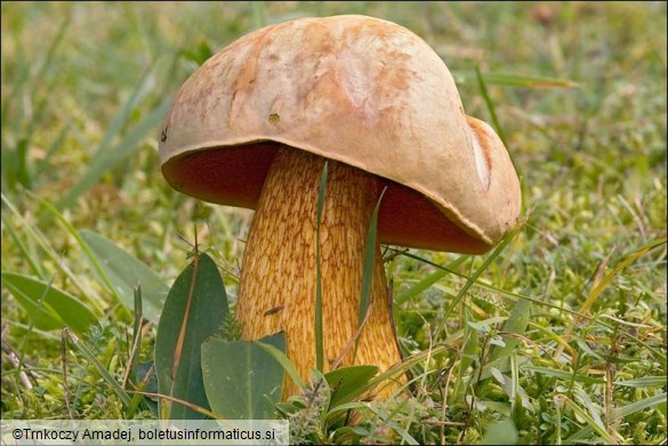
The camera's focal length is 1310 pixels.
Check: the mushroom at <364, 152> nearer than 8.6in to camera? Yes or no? no
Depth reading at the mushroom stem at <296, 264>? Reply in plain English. The camera sees the mushroom stem at <296, 264> at a depth of 15.8in.
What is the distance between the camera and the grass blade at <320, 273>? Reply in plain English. Relative to the camera, the grass blade at <320, 273> sits at a depth of 14.9in.
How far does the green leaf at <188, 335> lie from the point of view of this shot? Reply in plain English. Looking through the camera, the green leaf at <188, 335> is about 15.7in away.
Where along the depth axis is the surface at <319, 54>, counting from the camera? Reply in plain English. The z-distance from the camera to the surface at <319, 54> is 14.4in.
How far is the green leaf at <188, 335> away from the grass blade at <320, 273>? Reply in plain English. The green leaf at <188, 335> and the grass blade at <320, 273> are 1.9in apart.
